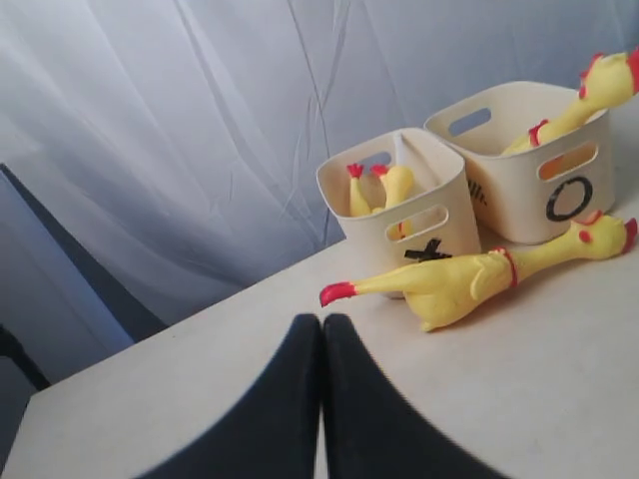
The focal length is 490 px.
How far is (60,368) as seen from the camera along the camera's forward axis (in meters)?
1.157

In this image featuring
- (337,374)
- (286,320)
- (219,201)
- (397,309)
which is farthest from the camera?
(219,201)

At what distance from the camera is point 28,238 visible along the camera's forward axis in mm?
995

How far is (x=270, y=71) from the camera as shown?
83.9 centimetres

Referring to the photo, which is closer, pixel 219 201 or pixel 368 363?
pixel 368 363

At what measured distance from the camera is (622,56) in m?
0.494

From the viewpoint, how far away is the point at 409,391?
526 mm

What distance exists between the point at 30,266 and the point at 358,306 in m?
0.744

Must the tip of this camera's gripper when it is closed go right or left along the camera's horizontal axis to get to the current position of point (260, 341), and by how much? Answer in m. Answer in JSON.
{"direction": "left", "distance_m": 0.084}

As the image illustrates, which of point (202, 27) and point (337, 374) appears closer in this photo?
point (337, 374)

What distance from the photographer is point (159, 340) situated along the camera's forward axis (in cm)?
79.9

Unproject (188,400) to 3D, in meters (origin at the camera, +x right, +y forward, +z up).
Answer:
(-0.170, 0.647, -0.241)

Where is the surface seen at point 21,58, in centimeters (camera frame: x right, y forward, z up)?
(-47.0, 78.6, 25.0)

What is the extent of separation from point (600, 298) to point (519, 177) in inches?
6.45

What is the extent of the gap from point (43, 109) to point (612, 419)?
0.892 meters

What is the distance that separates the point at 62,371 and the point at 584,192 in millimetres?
1146

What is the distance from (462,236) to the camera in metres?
0.622

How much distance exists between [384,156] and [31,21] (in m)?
0.590

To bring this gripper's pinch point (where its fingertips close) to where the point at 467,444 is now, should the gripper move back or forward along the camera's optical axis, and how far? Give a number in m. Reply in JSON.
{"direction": "forward", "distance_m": 0.333}

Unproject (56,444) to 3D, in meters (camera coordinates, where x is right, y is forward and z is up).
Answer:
(-0.355, 0.672, -0.309)

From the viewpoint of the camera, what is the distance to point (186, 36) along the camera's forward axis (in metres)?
0.790

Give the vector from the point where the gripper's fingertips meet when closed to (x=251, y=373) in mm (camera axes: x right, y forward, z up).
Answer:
(-90, 526, -174)

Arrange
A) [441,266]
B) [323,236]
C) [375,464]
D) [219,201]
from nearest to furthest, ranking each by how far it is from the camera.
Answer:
[375,464]
[441,266]
[219,201]
[323,236]

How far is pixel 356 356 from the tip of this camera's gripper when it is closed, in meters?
0.027

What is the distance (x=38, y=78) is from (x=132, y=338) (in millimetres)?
615

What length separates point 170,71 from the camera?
81.2cm

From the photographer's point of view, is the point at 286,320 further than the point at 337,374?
Yes
